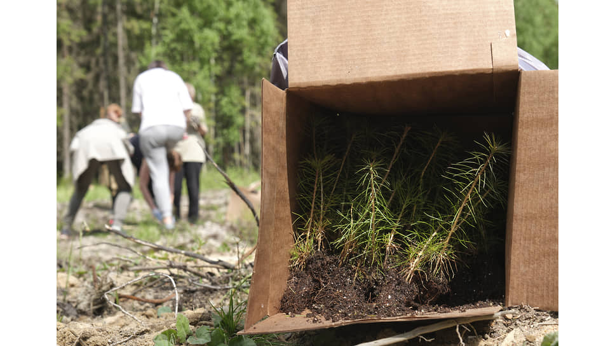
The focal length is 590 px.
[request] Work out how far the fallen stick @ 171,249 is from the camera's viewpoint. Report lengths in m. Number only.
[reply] 3.18
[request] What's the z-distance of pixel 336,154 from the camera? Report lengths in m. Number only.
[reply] 2.62
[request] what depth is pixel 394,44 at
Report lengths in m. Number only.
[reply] 2.11
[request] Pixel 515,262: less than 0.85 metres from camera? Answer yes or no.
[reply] no
